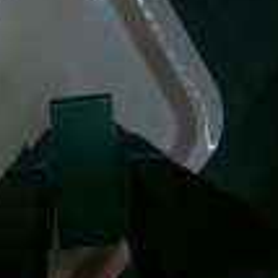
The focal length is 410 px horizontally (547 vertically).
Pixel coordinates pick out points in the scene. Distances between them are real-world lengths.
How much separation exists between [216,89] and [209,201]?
0.09 meters

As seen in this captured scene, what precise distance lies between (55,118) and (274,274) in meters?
0.07

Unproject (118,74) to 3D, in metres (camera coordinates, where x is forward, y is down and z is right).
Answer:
(0.185, -0.022, -0.010)

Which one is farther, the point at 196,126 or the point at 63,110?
the point at 196,126

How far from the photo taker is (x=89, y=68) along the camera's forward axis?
0.18 meters

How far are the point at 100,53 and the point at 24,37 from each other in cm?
3.5

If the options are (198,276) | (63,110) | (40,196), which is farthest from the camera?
(63,110)

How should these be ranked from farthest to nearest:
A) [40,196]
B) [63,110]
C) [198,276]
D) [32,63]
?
1. [32,63]
2. [63,110]
3. [40,196]
4. [198,276]

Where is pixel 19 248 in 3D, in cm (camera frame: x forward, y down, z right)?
(7.8, 1.6, -2.3)

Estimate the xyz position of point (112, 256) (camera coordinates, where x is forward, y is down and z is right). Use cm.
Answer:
(17.6, 3.7, -1.1)

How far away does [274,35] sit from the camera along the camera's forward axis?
19.8cm

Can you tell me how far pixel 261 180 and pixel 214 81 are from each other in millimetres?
39

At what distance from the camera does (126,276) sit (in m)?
0.18

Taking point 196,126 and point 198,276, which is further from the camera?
point 196,126

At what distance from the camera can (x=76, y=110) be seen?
0.12 m

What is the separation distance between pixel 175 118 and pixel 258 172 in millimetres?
42

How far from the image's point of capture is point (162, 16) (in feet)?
0.59

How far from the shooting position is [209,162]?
0.630 feet

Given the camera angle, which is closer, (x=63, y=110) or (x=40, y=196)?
(x=40, y=196)

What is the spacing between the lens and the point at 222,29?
0.638 feet

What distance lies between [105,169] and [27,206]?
0.127 feet

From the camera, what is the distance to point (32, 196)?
0.317 ft

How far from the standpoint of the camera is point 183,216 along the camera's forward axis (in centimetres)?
9.1
